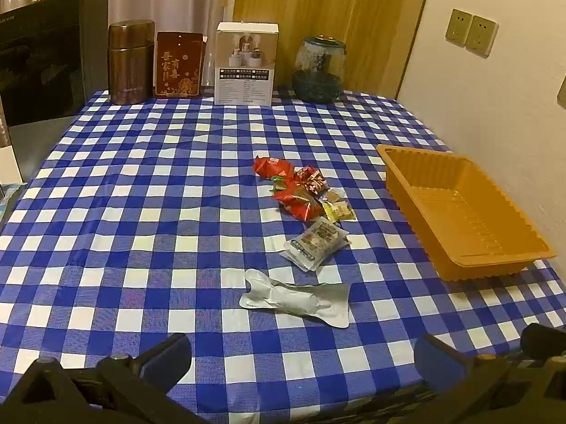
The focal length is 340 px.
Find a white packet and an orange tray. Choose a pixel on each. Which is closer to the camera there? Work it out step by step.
White packet: pixel (323, 301), depth ≈ 35.9 cm
Orange tray: pixel (471, 231), depth ≈ 52.3 cm
Depths: 35.9 < 52.3
Answer: white packet
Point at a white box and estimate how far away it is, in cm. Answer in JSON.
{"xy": [244, 45], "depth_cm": 63.7}
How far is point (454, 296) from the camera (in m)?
0.409
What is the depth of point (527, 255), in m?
0.391
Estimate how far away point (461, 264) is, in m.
0.358
